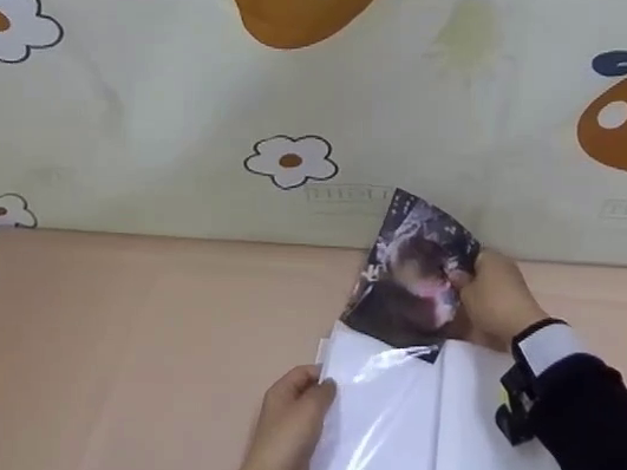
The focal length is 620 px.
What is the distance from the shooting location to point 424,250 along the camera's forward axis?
0.61m

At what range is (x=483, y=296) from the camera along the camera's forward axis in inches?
20.95

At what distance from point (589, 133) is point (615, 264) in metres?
0.21

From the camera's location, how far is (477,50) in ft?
1.46

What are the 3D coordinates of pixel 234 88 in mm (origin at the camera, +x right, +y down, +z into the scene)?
(-65, -122, 509)

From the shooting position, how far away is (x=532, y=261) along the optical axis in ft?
2.14

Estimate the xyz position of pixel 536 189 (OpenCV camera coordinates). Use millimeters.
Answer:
(212, -42, 567)

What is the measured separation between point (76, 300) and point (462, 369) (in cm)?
41.3

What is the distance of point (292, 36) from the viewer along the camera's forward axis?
16.09 inches

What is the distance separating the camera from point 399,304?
1.996 ft

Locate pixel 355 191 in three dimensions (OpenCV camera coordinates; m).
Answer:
(0.043, -0.044, 0.624)

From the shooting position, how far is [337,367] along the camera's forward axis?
573 mm

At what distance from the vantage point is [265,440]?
1.606ft

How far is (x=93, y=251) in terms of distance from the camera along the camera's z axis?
0.74 metres
